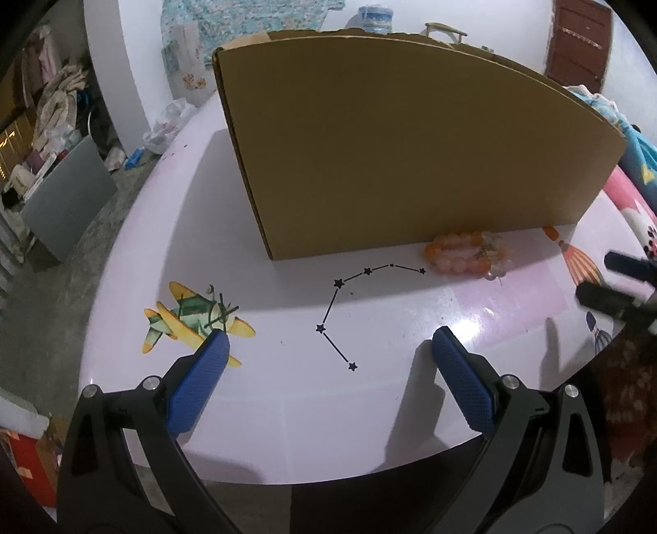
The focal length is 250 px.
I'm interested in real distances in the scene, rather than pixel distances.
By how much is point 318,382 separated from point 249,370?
0.03 metres

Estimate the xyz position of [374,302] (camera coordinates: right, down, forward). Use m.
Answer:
(0.023, 0.021, 0.127)

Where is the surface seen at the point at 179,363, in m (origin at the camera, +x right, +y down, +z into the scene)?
(-0.053, 0.036, 0.073)

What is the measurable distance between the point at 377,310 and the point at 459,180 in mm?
77

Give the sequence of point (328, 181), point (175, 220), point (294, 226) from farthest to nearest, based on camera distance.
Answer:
point (175, 220) > point (294, 226) > point (328, 181)

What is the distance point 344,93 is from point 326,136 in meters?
0.02

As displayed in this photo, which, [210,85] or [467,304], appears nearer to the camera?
[467,304]

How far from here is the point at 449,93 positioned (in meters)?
0.07

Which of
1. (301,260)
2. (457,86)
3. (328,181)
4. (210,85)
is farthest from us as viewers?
(210,85)

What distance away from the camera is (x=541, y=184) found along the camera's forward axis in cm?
11.2

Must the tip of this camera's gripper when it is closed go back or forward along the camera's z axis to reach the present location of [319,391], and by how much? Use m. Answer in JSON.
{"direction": "back", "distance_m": 0.029}

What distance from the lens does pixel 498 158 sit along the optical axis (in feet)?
0.31

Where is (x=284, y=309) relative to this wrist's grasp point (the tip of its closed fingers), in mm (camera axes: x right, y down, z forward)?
(-23, -10, -5)

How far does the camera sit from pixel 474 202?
0.400ft

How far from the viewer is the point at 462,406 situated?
7.0cm

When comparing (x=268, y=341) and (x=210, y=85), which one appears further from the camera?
(x=210, y=85)

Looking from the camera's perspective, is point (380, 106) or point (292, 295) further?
point (292, 295)

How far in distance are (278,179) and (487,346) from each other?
5.14 inches

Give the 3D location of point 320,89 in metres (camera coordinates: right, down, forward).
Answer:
(-0.003, -0.055, 0.068)

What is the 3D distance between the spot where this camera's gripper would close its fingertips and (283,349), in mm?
29

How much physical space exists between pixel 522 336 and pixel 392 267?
91mm

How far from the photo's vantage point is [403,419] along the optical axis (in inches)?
3.67

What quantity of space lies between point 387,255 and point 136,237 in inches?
7.36

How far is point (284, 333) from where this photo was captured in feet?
0.39

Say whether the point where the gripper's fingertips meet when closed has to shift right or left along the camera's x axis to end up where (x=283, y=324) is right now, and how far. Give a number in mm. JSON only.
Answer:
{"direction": "left", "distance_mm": 22}

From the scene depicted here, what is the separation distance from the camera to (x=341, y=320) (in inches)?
4.80

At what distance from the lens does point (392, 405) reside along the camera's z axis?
0.319ft
